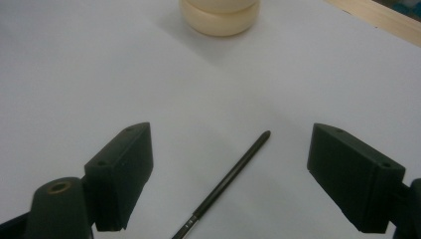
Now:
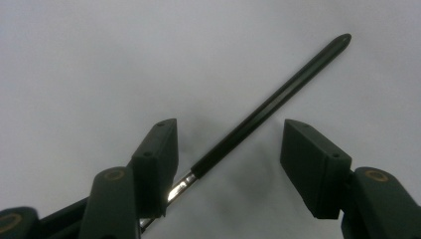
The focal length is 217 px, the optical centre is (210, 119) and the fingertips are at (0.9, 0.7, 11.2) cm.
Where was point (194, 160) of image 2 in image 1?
[197, 204]
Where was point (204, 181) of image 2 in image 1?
[205, 219]
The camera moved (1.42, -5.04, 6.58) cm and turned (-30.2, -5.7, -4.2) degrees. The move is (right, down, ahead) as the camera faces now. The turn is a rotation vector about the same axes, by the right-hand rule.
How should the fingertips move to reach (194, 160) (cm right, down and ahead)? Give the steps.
In image 1: (197, 204)
Lens distortion: small
With the camera's turn undone = (197, 204) rotated by (30.2, 5.7, 4.2) degrees = (218, 85)
Parallax in y = 85 − 160 = -75 px
Pixels from centre = 85 − 119 = -34 px
Depth = (focal length × move down − pixels from centre × move ahead) ÷ parallax = (217 × (-5.04) − (-34) × 6.58) ÷ (-75) = (-1093.68 − (-223.72)) ÷ (-75) = -869.96 ÷ (-75) = 11.6 cm
Right of the camera = (x − centre x) × depth ÷ focal length = (194 − 210) × 11.6 ÷ 217 = -0.9 cm
Down from the camera = (y − centre y) × depth ÷ focal length = (160 − 119) × 11.6 ÷ 217 = 2.2 cm
Offset = (right, down, depth) − fingertips = (-0.9, 2.2, 11.6) − (0.9, 0.7, 11.2) = (-1.8, 1.5, 0.4) cm
Would closing now pinch that exact spot? maybe
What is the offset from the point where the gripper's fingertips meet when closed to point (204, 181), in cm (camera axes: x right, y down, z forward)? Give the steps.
In image 1: (205, 219)
Lens distortion: small
With the camera's turn undone = (205, 219) rotated by (30.2, 5.7, 4.2) degrees = (224, 99)
Parallax in y = 99 − 181 = -82 px
Pixels from centre = 99 − 119 = -20 px
Depth = (focal length × move down − pixels from centre × move ahead) ÷ parallax = (217 × (-5.04) − (-20) × 6.58) ÷ (-82) = (-1093.68 − (-131.6)) ÷ (-82) = -962.08 ÷ (-82) = 11.7 cm
Right of the camera = (x − centre x) × depth ÷ focal length = (204 − 210) × 11.7 ÷ 217 = -0.3 cm
Down from the camera = (y − centre y) × depth ÷ focal length = (181 − 119) × 11.7 ÷ 217 = 3.3 cm
Offset = (right, down, depth) − fingertips = (-0.3, 3.3, 11.7) − (0.9, 0.7, 11.2) = (-1.2, 2.6, 0.5) cm
Would closing now pinch that exact spot? no
